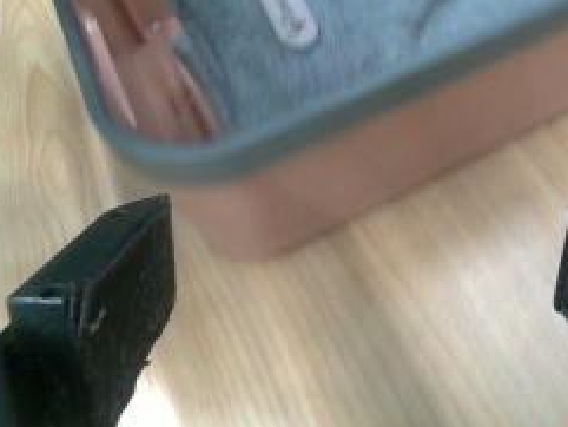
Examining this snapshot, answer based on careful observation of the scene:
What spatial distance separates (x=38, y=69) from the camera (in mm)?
307

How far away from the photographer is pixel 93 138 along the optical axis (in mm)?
274

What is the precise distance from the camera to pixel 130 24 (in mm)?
283

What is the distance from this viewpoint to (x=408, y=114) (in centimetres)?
17.1

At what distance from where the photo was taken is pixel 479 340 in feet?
0.625

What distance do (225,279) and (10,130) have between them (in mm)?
157

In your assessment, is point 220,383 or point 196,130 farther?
point 196,130

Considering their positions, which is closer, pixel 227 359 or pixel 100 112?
pixel 100 112

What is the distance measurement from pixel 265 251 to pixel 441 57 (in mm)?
105

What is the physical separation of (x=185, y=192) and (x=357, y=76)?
79mm

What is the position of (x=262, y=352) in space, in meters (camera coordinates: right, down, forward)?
(-0.008, 0.055, 0.203)

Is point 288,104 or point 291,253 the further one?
point 291,253

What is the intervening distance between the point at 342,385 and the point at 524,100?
0.134 metres

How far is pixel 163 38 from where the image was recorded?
0.285 meters

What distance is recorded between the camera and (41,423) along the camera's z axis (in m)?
0.070

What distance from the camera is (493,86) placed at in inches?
7.07

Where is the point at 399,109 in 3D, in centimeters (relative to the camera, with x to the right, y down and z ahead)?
(3.8, -3.4, 16.6)

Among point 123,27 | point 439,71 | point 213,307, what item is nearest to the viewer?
point 439,71

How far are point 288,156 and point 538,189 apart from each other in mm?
128

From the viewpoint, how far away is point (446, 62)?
0.493 ft

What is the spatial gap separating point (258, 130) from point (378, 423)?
0.374ft

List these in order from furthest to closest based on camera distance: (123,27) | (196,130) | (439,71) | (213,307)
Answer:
1. (123,27)
2. (196,130)
3. (213,307)
4. (439,71)

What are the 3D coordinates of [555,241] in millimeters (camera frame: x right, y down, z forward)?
(112, 12, 205)
